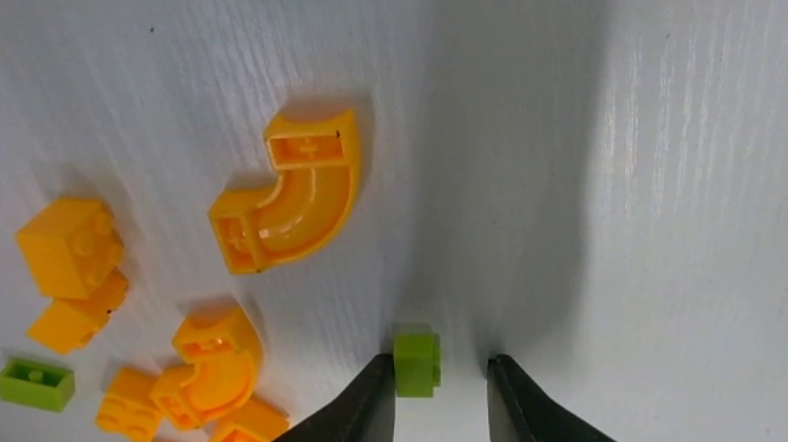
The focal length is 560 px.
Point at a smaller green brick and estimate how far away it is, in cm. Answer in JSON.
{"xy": [416, 352], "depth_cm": 13.8}
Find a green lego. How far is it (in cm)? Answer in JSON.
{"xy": [29, 384], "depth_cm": 15.0}
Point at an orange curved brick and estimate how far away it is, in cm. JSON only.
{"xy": [266, 227], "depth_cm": 11.8}
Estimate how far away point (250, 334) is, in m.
0.142
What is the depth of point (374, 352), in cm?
14.6
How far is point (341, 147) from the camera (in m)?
0.107
